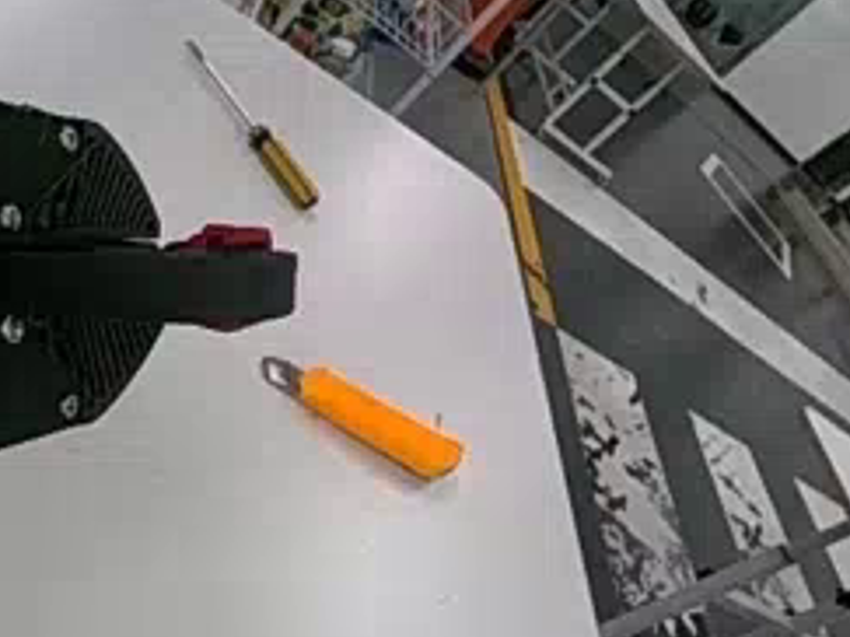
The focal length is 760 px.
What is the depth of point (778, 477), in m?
3.001
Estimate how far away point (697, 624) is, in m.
2.006
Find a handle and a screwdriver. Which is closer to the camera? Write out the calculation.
Handle: pixel (411, 442), depth ≈ 49.2 cm
Screwdriver: pixel (281, 166), depth ≈ 60.5 cm
Compare the depths: 49.2 < 60.5
Closer: handle
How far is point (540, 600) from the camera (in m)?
0.513
